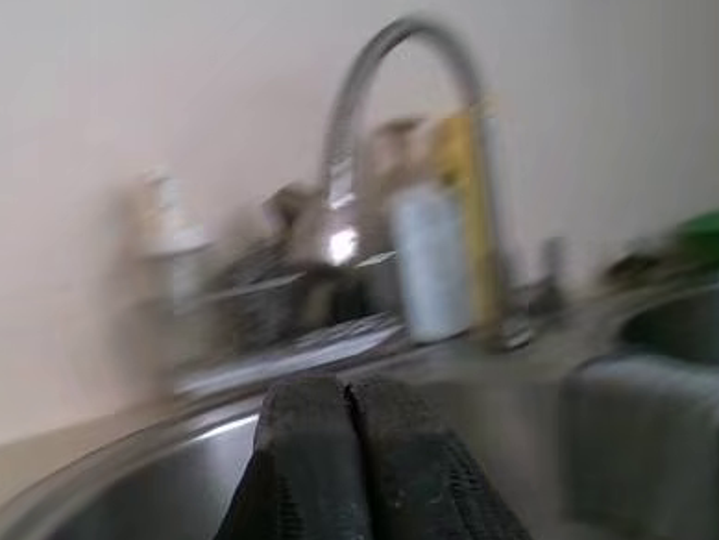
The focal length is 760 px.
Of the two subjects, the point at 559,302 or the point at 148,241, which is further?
the point at 559,302

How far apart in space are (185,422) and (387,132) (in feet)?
0.93

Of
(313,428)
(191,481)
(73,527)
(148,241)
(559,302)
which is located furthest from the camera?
(559,302)

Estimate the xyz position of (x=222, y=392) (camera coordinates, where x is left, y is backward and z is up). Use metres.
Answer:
(0.103, -0.537, -0.091)

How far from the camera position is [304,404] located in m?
0.08

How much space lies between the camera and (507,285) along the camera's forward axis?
0.58 metres

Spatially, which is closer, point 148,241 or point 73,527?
point 73,527

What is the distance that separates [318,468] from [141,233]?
51.2 cm

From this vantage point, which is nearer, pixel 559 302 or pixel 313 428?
pixel 313 428

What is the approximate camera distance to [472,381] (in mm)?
517

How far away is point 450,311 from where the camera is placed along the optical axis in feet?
2.01

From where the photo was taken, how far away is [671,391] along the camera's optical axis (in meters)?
0.42

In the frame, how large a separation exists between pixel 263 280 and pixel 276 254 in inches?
0.97

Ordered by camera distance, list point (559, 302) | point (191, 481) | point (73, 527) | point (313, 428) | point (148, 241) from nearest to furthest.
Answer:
point (313, 428), point (73, 527), point (191, 481), point (148, 241), point (559, 302)

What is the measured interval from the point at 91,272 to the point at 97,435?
0.412 ft

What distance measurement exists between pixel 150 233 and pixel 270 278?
95 mm

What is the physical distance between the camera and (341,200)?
40.1 centimetres

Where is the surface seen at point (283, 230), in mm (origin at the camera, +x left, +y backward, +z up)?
(60, -565, 29)

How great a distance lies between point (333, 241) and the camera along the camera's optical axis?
0.39 metres

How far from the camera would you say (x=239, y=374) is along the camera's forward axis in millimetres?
540

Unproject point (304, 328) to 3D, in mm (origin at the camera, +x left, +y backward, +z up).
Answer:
(45, -565, -45)

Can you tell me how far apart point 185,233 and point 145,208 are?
37 millimetres

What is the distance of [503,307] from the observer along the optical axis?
586mm
